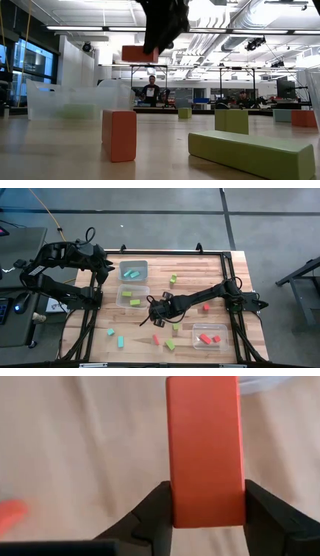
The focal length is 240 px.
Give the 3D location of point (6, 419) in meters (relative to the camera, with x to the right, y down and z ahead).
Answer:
(-0.142, -0.043, 0.231)

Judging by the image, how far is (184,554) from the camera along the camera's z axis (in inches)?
9.18

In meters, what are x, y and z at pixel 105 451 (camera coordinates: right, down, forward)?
(-0.051, -0.014, 0.234)

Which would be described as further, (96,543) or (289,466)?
(289,466)

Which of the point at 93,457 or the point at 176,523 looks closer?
the point at 176,523

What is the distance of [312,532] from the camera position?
60mm

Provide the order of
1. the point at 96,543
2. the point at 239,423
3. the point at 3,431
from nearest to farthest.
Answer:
the point at 96,543 → the point at 239,423 → the point at 3,431

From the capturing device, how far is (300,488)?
242 mm

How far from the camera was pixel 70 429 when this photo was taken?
0.23 m

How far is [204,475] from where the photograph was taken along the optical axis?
0.09 metres

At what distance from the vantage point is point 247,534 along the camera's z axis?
9.0 centimetres

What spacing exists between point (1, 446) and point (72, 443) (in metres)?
0.06

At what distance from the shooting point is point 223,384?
0.09 m

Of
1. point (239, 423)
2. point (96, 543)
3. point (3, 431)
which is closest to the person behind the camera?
point (96, 543)

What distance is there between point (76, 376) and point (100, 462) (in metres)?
0.09

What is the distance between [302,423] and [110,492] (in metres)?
0.21

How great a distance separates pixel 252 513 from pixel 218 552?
0.17 meters

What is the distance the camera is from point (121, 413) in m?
0.24

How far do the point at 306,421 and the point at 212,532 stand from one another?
158 mm

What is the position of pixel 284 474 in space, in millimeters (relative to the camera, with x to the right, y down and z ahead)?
(131, 9, 241)

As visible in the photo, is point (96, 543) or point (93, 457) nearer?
point (96, 543)

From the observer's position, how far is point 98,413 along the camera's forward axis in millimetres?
235

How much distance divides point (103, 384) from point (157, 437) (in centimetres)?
7.5
